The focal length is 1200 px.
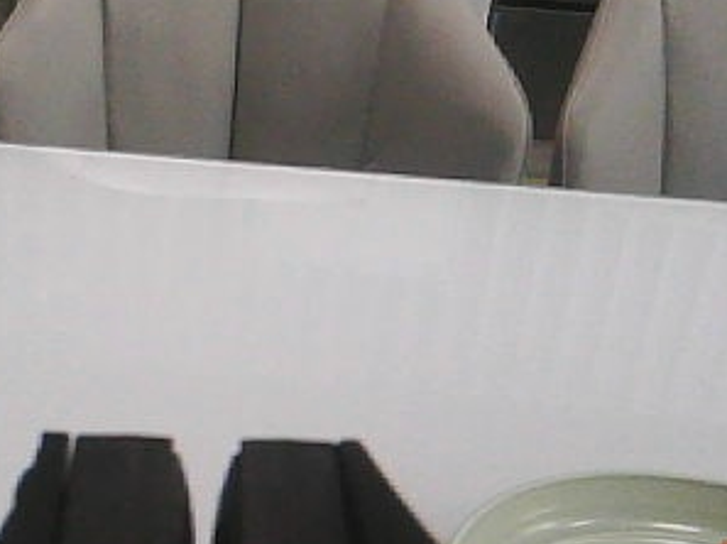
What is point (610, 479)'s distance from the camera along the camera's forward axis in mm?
467

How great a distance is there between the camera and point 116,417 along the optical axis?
1.686 ft

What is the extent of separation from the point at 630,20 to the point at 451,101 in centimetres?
19.6

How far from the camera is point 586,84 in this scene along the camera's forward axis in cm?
111.7

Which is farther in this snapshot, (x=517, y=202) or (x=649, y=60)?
(x=649, y=60)

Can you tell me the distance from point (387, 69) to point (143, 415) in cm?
65.7

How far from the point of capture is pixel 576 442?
551 mm

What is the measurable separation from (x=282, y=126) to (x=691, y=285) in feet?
1.64

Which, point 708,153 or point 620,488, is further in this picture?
point 708,153

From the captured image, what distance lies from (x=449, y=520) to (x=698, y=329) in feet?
0.87

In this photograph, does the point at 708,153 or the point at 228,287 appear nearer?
the point at 228,287

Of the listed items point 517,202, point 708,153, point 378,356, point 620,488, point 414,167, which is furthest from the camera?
point 708,153

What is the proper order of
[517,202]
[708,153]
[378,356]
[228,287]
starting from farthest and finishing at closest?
[708,153] → [517,202] → [228,287] → [378,356]

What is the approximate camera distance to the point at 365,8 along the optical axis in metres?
1.12

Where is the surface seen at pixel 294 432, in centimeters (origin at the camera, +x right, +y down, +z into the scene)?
(-3.0, 6.9, 52.2)

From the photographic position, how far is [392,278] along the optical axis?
2.310 ft

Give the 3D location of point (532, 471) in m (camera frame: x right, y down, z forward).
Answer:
(0.070, 0.083, 0.520)

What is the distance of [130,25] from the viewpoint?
1083 millimetres

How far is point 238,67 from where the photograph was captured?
45.08 inches

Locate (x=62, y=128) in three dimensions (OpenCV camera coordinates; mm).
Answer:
(-266, -127, 1039)

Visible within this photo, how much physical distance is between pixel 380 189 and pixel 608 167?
34.6 centimetres

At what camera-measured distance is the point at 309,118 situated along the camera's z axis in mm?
1137

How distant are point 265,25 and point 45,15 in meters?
0.22
